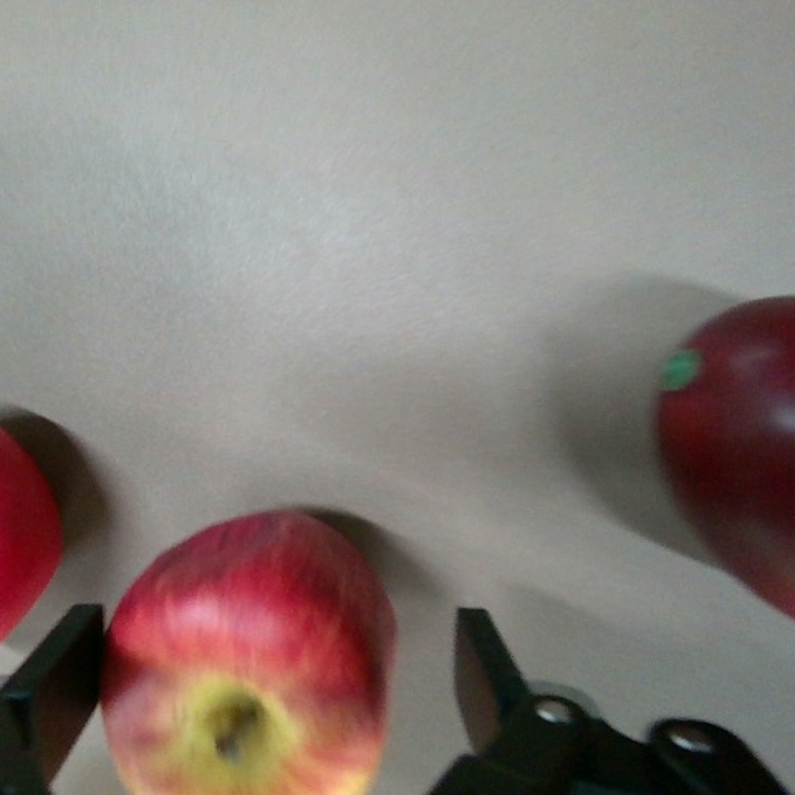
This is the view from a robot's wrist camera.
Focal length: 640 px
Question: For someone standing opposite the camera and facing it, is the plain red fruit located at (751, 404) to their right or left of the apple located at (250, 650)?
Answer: left

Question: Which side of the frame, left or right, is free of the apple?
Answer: right

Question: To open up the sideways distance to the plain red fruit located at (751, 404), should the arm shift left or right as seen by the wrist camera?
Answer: left

